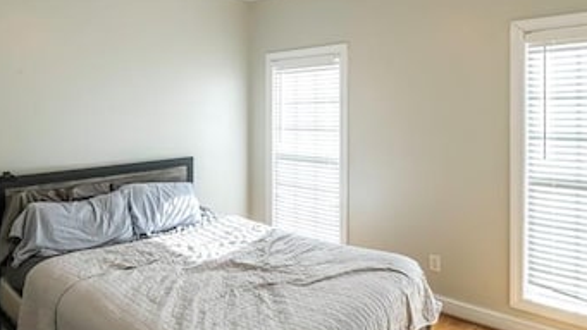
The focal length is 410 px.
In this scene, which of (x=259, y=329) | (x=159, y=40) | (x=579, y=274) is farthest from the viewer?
(x=159, y=40)

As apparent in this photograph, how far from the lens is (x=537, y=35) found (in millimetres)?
2669

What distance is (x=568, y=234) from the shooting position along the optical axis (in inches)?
108

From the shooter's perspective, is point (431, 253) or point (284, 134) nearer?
point (431, 253)

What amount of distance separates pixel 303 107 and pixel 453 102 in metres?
1.32

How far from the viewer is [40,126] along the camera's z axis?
2.51m

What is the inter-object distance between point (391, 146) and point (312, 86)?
928 millimetres

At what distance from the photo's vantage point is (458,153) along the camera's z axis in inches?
119

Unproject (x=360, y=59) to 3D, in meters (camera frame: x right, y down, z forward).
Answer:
(0.53, -0.88, 3.39)

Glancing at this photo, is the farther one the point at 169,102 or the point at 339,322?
the point at 169,102

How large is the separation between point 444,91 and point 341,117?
86 cm

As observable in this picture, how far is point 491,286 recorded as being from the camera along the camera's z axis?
2.98 m

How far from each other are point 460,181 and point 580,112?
0.80m

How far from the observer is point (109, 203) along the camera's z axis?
254 cm

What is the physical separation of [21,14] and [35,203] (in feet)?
3.86

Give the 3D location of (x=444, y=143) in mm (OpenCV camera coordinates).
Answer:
(1059, -169, 3058)

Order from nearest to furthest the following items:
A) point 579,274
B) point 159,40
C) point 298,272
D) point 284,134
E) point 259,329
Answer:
point 259,329
point 298,272
point 579,274
point 159,40
point 284,134

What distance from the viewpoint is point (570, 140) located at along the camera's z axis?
267 centimetres

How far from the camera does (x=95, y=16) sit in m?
2.75

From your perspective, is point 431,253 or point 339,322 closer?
point 339,322

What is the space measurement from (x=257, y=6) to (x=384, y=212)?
90.7 inches

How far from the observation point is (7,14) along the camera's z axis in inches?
90.4

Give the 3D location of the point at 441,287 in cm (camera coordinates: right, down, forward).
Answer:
(105, 87, 318)
